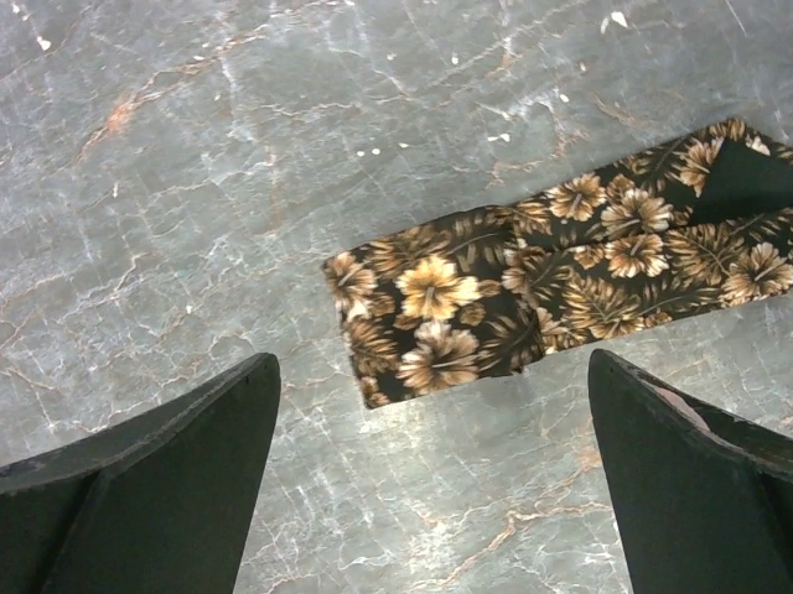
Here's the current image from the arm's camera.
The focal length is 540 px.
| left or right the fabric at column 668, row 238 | Right |
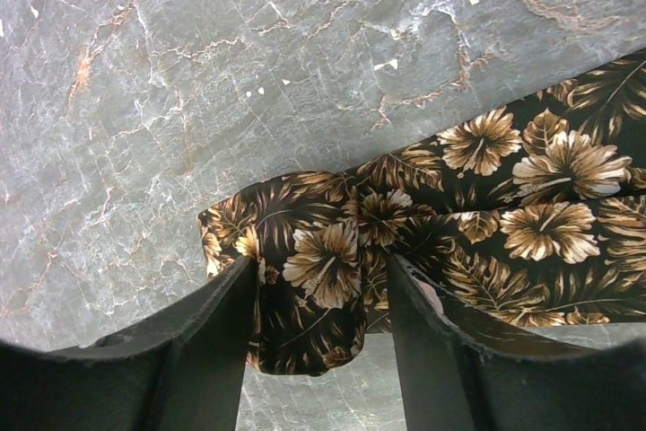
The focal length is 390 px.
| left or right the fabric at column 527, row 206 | Right |
